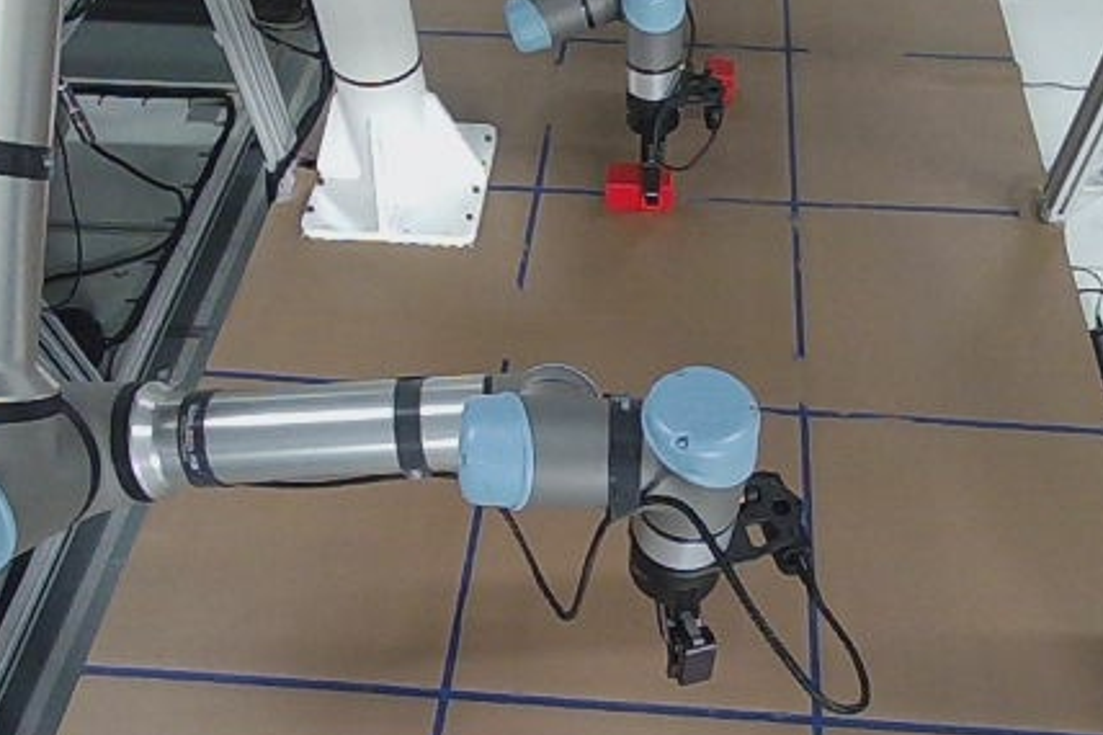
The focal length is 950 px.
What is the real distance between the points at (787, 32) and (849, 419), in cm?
86.1
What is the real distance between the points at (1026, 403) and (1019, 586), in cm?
27.6
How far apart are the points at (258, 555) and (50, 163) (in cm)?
62.1
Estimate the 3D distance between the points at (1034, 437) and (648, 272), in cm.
57.1
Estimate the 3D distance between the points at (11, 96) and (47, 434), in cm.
20.7
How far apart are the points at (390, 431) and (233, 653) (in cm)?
48.2
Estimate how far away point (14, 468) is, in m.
0.59
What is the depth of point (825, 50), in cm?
170.2
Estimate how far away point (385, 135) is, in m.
1.33
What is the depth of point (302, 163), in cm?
145.5
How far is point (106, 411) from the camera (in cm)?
71.2
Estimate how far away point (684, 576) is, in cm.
71.2
